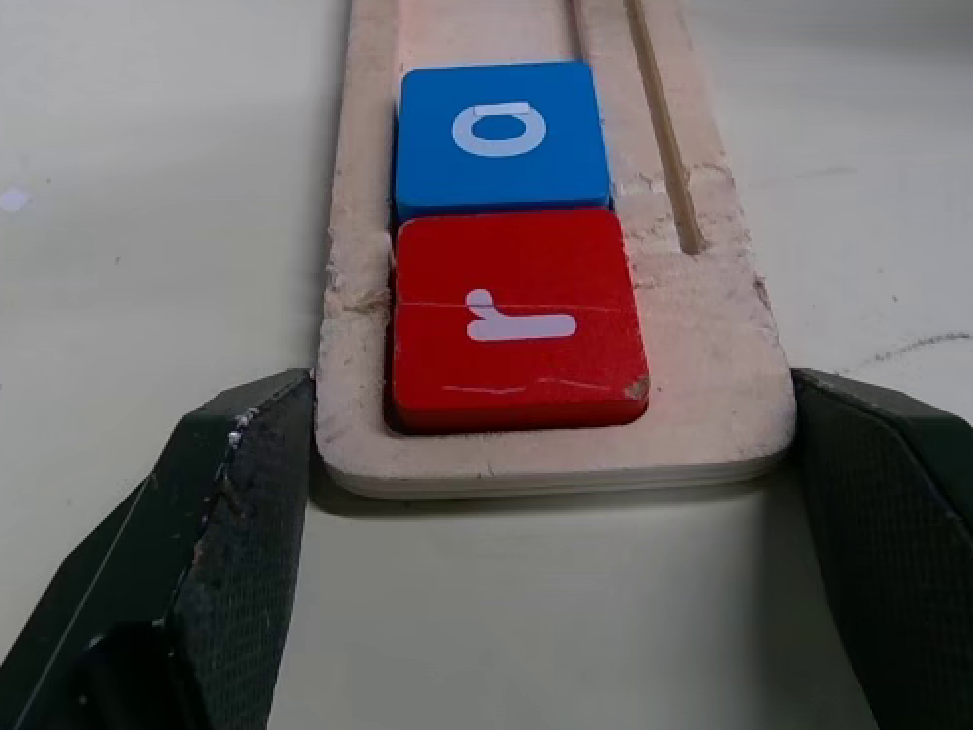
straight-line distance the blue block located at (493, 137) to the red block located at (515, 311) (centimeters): 3.4
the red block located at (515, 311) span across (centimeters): 3.1
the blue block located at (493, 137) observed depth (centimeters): 12.2
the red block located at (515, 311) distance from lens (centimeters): 10.4
